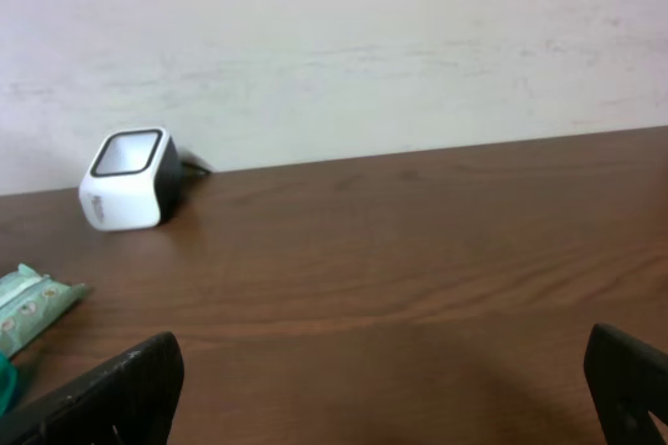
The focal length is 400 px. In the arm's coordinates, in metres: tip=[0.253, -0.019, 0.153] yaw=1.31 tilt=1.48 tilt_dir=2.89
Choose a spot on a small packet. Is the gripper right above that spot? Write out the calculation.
Small packet: pixel (27, 300)
Spot straight below the gripper: below the picture
Gap right in the picture ≈ -0.307 m
Gap up in the picture ≈ 0.191 m
Picture right, in the arm's axes = (cos(yaw), sin(yaw)) = (cos(1.31), sin(1.31)) = (0.258, 0.966)
Picture up, in the arm's axes = (-sin(yaw), cos(yaw)) = (-0.966, 0.258)
Move = gap right × picture right + gap up × picture up = -0.307 × (0.258, 0.966) + 0.191 × (-0.966, 0.258) = (-0.264, -0.247) m
Target = tip + move = (0.253, -0.019) + (-0.264, -0.247) = (-0.011, -0.266) m
Distance to move = √((-0.264)² + (-0.247)²) = 0.362 m
Lined up (within 0.02 m)? 0.362 ≥ 0.02, so no
